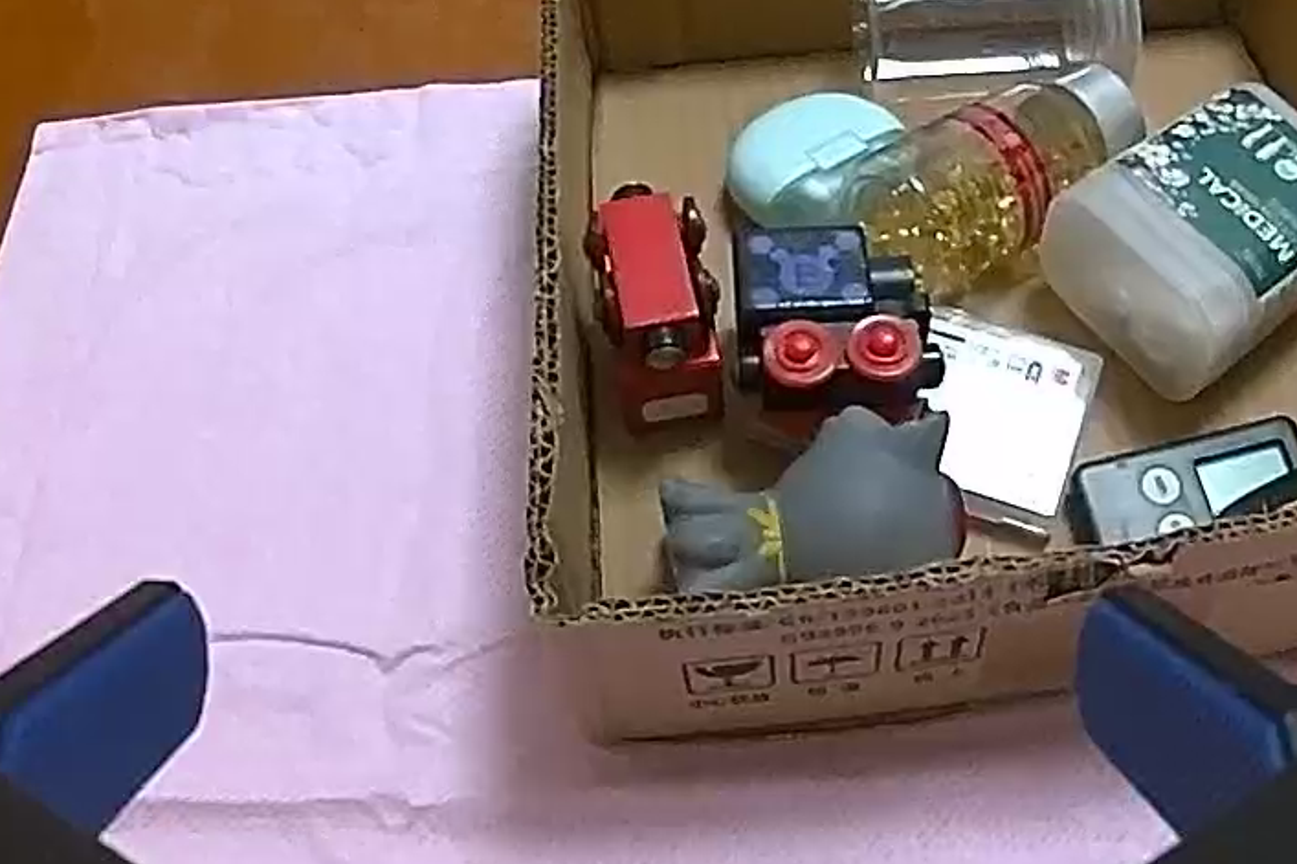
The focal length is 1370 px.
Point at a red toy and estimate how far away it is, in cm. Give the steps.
Pixel: (642, 237)
Edges: (635, 184), (681, 422)
Size in the image = √((681 − 635)² + (422 − 184)²) = 242 px
Real size ≈ 6.4 cm
Depth = focal length × real size ÷ size in the image = 1370 × 6.4 ÷ 242 = 36.2 cm
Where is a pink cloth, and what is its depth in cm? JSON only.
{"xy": [387, 784], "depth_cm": 33.0}
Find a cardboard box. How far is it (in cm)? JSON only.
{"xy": [674, 30], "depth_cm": 46.5}
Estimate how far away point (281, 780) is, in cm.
33.1
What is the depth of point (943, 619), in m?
0.285
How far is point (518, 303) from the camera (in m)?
0.430
